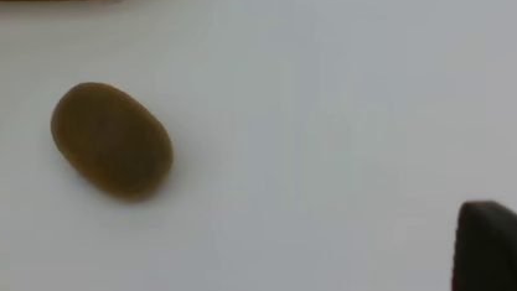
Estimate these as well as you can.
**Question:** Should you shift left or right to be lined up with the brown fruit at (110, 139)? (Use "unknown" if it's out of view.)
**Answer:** Left!

